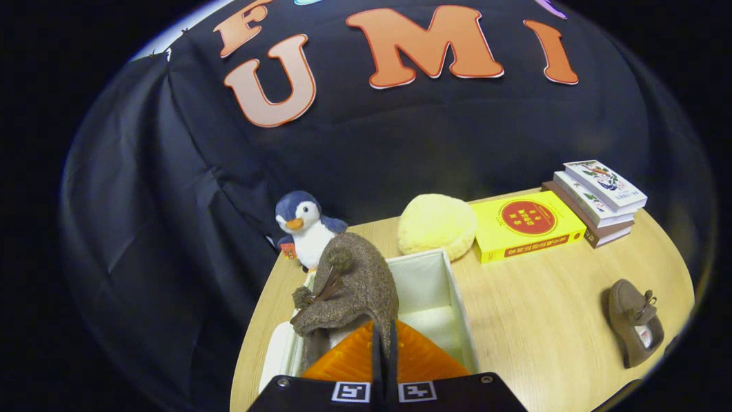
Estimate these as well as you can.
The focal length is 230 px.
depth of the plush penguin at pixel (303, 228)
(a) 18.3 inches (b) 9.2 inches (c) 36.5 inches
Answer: a
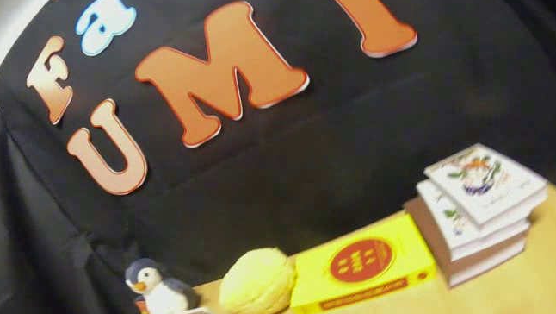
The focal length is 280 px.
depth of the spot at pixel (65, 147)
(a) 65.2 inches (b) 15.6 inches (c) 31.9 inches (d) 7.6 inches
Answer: c
